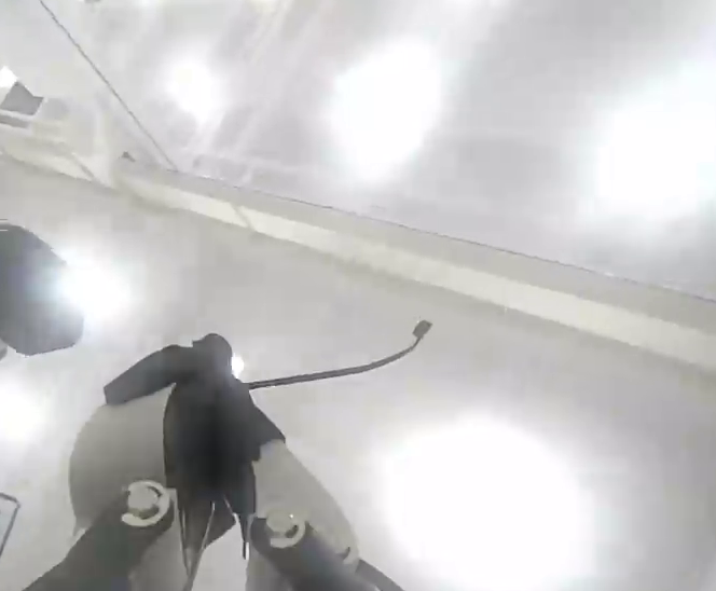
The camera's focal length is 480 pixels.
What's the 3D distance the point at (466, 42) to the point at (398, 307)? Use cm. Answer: About 174 cm
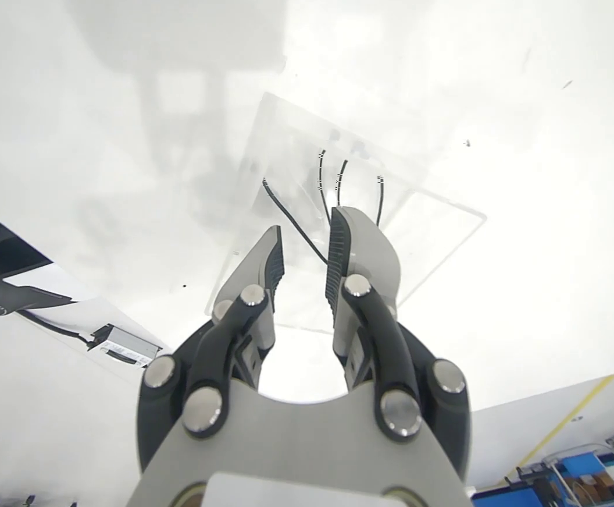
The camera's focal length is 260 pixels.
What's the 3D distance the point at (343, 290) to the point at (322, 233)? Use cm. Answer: About 7 cm
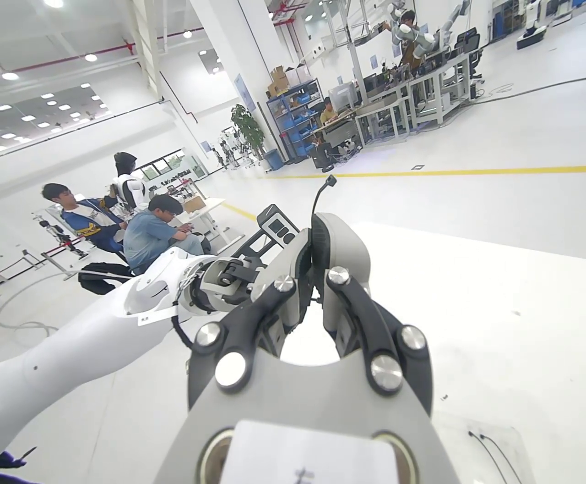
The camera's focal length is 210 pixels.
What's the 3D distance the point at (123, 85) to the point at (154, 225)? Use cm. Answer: About 638 cm
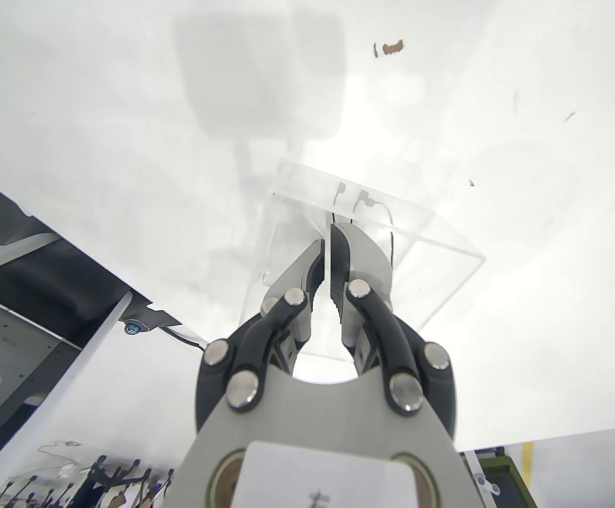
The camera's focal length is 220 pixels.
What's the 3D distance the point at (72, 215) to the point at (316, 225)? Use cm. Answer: About 15 cm
